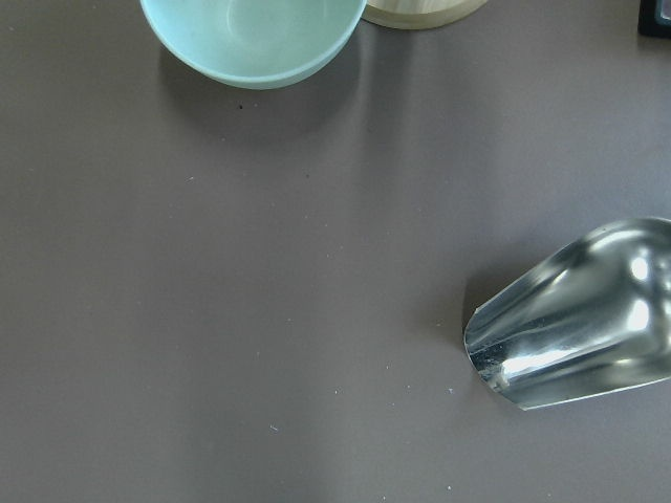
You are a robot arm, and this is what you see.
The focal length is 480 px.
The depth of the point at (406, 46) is 32.9 cm.
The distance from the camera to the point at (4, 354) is 32.6 cm.
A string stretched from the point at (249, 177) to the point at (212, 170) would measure 2.5 cm.
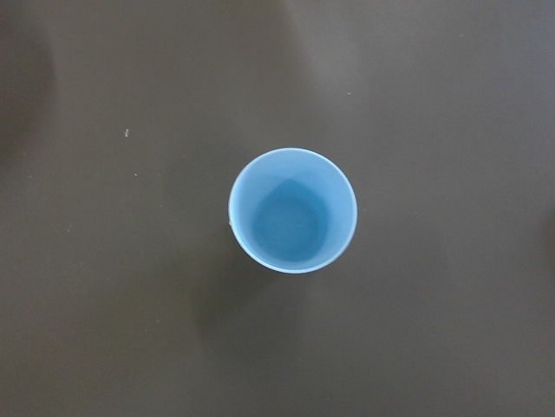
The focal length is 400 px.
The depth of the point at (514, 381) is 28.7 cm.
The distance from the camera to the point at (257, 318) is 29.4 cm.
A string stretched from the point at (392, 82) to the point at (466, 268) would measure 15.5 cm.
